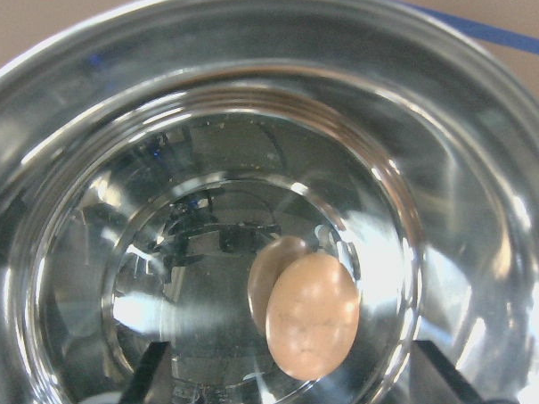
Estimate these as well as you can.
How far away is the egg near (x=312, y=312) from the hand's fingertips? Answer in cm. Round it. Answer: Approximately 3 cm.
